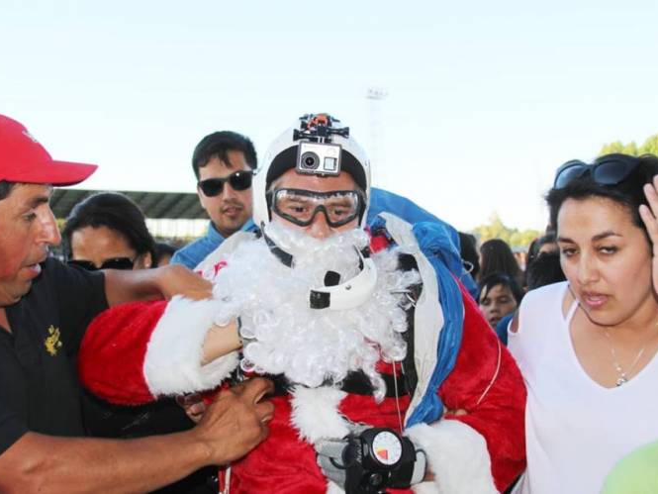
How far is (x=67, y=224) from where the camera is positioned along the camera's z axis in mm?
4169

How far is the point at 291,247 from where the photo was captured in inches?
104

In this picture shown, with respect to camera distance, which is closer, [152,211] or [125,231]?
[125,231]

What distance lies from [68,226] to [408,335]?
8.06 feet

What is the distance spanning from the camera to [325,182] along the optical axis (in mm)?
2797

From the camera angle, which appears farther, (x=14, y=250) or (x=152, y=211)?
(x=152, y=211)

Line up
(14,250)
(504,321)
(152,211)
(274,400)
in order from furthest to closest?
(152,211)
(504,321)
(274,400)
(14,250)

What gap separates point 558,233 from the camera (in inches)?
108

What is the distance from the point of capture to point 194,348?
8.00ft

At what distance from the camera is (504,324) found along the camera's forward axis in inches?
153

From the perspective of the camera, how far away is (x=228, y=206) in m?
4.88

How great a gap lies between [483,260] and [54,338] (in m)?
4.95

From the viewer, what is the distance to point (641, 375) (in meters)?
2.51

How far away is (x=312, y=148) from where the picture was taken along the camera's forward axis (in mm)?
2778

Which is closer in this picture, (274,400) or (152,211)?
(274,400)

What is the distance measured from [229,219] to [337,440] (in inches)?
104

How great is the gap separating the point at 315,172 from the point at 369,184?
34 centimetres

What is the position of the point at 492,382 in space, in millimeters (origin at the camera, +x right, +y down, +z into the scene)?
(617, 513, 2628)

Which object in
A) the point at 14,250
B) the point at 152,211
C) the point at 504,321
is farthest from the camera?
the point at 152,211

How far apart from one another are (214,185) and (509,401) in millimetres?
2941

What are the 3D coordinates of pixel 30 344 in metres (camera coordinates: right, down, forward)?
(-1.08, 0.35, 2.46)

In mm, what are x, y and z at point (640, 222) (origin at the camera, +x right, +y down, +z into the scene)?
(1147, -91, 2569)

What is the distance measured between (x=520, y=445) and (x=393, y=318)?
727 millimetres
